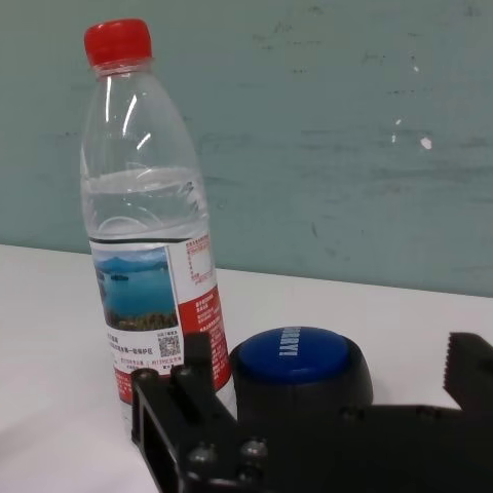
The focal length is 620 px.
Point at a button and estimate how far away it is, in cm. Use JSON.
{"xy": [289, 354], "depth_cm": 35.8}
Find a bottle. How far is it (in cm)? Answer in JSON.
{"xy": [145, 211], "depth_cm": 29.4}
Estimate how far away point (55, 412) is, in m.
0.409
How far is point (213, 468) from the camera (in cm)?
10.4
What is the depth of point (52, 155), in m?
0.823
